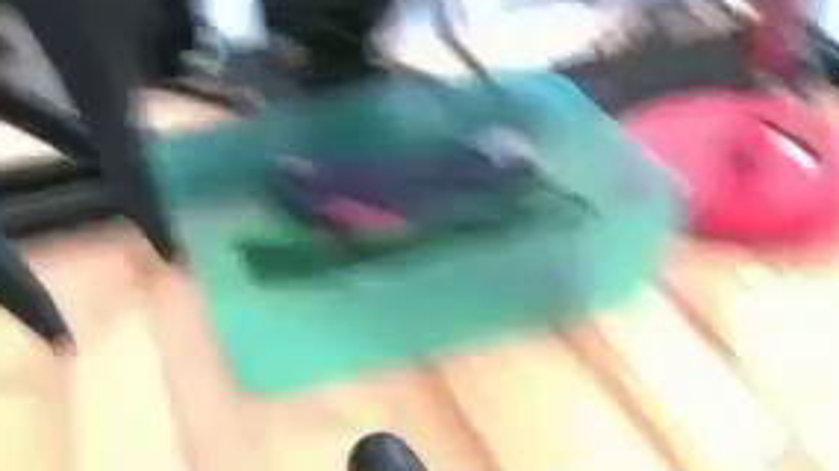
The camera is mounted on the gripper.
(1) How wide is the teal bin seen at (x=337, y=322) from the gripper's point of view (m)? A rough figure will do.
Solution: 0.26 metres
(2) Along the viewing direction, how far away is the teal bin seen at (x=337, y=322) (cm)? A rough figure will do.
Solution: The teal bin seen at (x=337, y=322) sits about 45 centimetres away.
